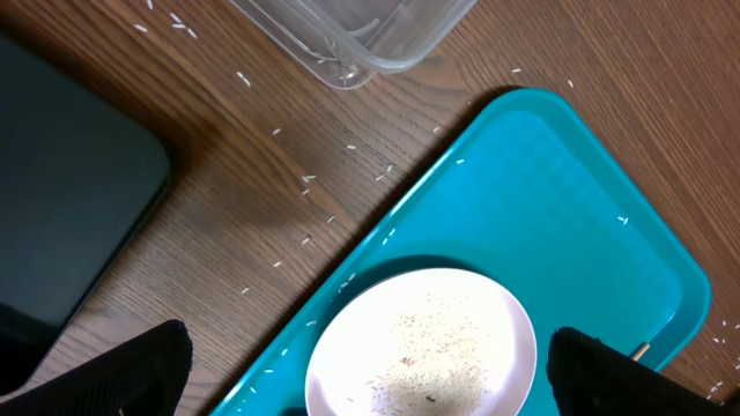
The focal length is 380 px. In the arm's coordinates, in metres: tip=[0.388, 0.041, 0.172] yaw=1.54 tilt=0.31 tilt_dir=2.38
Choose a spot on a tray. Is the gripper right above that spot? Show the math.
Tray: pixel (525, 212)
Spot straight below the gripper: (316, 201)
Gap right in the picture ≈ 0.163 m
Gap up in the picture ≈ -0.012 m
Picture right, in the arm's axes = (cos(yaw), sin(yaw)) = (cos(1.54), sin(1.54)) = (0.031, 1.000)
Picture up, in the arm's axes = (-sin(yaw), cos(yaw)) = (-1.000, 0.031)
Move = gap right · picture right + gap up · picture up = 0.163 · (0.031, 1.000) + (-0.012) · (-1.000, 0.031) = (0.017, 0.163) m
New position = tip + move = (0.388, 0.041) + (0.017, 0.163) = (0.405, 0.204) m
Distance to move = √(0.017² + 0.163²) = 0.164 m
Lined up (within 0.02 m)? 0.164 ≥ 0.02, so no
